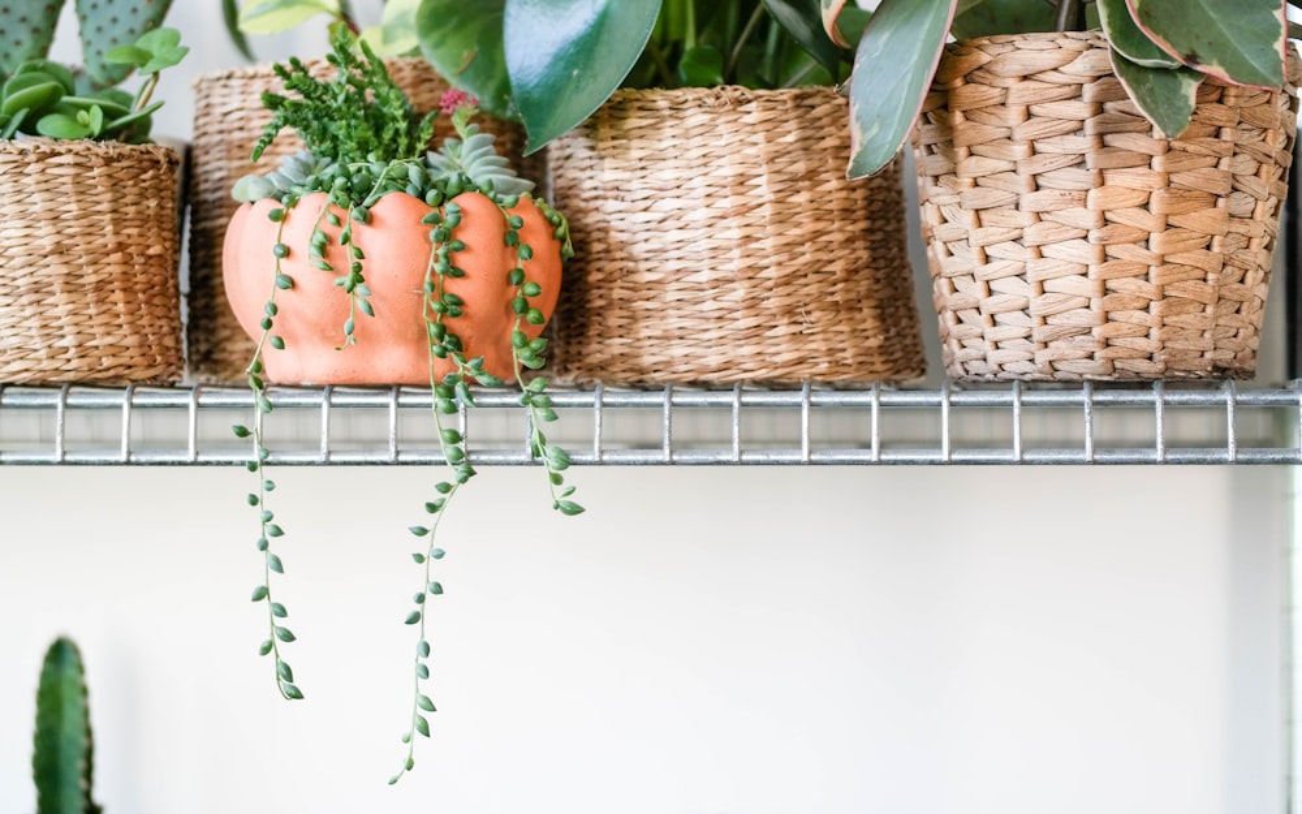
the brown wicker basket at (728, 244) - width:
5.7 inches
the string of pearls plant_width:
5.2 inches
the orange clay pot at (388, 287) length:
5.1 inches
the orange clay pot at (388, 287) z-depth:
24.2 inches
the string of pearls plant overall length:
11.1 inches
